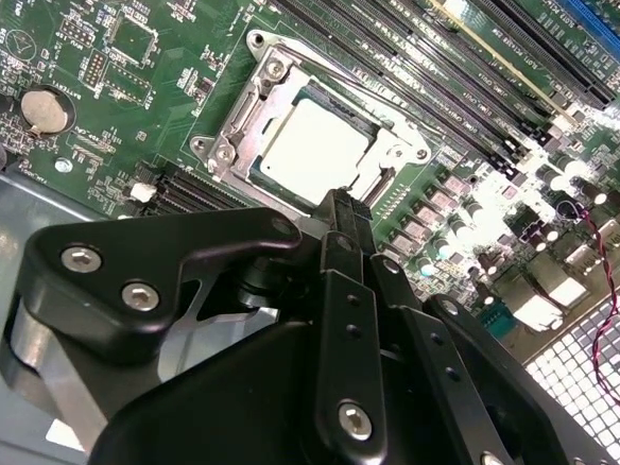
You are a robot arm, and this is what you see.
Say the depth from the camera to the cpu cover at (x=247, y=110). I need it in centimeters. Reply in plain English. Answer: The camera sees the cpu cover at (x=247, y=110) at a depth of 19.1 centimeters.
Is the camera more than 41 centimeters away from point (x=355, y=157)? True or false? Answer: False.
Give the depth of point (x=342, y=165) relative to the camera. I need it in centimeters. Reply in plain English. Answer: From the viewpoint of this photo, point (x=342, y=165) is 20.3 centimeters away.
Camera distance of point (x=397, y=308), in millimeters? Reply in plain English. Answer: In camera coordinates, point (x=397, y=308) has a depth of 104 millimeters.
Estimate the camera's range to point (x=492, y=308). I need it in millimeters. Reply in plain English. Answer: Looking through the camera, point (x=492, y=308) is about 259 millimeters away.
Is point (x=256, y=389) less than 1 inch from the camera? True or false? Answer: False.
